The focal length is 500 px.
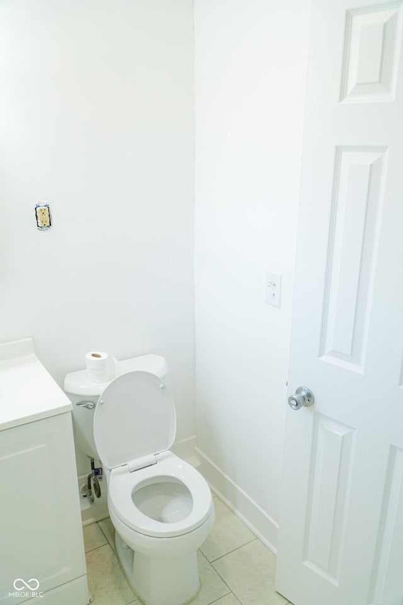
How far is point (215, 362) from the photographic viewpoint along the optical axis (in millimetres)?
2350

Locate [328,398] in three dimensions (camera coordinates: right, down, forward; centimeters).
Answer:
(39, 30, 155)

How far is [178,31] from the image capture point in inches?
80.8

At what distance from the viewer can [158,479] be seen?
2008mm

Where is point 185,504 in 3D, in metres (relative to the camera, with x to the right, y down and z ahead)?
(-0.06, 0.81, 2.01)

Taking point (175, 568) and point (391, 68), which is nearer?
point (391, 68)

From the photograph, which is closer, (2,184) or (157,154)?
(2,184)

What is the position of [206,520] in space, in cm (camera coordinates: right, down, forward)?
(2, 77, 176)

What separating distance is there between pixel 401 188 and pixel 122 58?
127 centimetres

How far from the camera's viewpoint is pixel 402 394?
1.36m

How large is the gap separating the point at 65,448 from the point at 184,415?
978 millimetres

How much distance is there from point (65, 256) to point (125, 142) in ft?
1.74

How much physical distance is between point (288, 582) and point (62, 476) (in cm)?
93

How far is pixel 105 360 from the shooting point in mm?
2010

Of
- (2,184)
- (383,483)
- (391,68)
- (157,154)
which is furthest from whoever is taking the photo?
(157,154)

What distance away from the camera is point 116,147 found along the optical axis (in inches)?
80.0

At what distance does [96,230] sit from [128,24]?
80 cm

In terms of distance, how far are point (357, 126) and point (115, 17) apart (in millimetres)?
1129

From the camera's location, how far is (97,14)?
1.86 metres

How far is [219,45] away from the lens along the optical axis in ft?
6.40

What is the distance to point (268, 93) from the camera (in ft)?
5.74

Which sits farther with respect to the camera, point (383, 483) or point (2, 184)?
point (2, 184)

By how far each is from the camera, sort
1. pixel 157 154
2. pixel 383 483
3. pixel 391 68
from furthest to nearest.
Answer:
pixel 157 154 > pixel 383 483 > pixel 391 68
